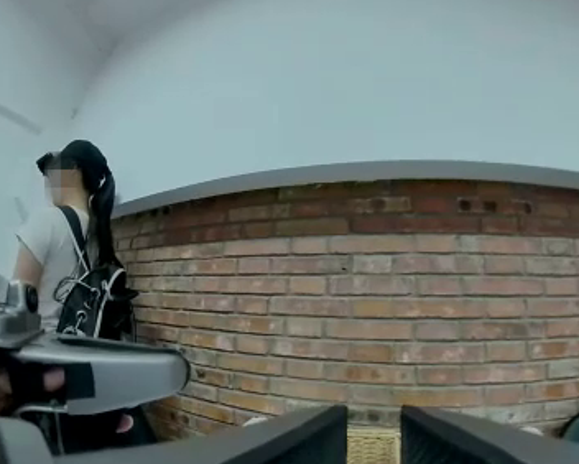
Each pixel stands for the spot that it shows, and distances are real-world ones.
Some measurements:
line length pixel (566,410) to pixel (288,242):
93.5 cm
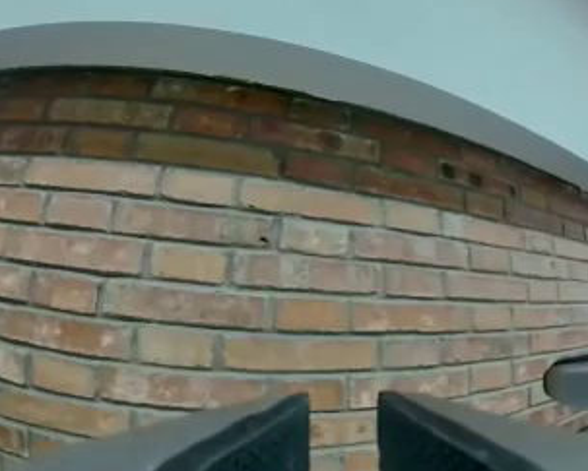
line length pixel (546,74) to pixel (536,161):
21.9 cm
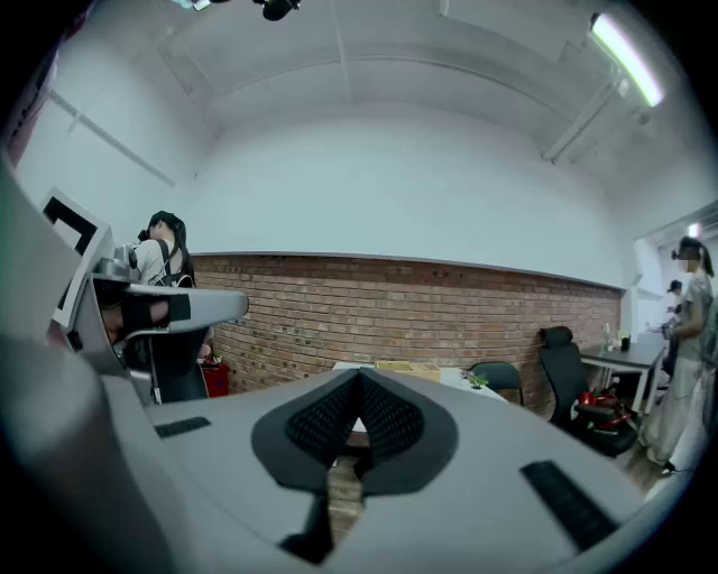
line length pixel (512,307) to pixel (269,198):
193.2 cm
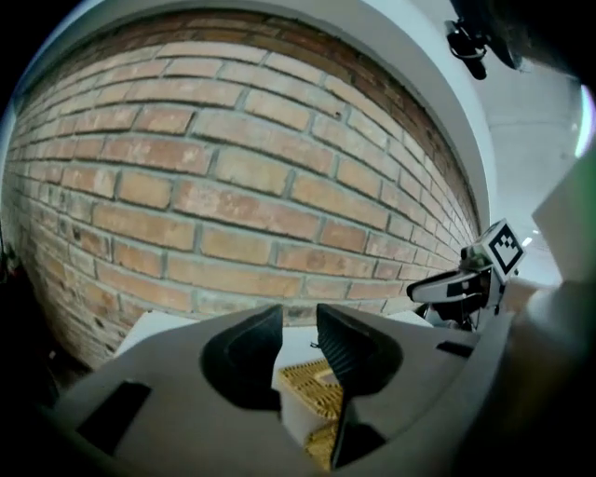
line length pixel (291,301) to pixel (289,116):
32.3 cm
